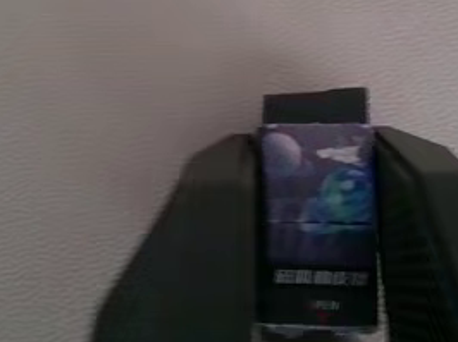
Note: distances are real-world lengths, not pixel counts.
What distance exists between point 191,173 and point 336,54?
0.046 metres

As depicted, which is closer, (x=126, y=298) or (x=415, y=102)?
(x=126, y=298)

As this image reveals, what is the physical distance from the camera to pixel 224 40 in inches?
4.57

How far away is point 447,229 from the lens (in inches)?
2.75

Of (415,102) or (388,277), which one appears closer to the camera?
(388,277)

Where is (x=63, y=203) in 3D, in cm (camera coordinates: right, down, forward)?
(-2.6, 0.5, 11.0)

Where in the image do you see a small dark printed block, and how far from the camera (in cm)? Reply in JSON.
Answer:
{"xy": [316, 217], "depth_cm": 8.9}

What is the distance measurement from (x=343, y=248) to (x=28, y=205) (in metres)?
0.051

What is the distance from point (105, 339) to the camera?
2.61 inches

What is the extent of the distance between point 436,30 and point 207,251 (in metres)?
0.068

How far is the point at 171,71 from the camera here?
11.4cm

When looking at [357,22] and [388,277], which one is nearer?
[388,277]

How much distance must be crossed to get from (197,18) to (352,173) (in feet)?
0.141

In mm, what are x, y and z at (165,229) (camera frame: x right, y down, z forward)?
(-7, 6, 73)

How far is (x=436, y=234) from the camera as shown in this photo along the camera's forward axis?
0.070 metres

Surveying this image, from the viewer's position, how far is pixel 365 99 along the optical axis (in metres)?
0.094

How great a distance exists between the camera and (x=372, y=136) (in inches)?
3.54

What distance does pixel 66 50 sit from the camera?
11.4 cm
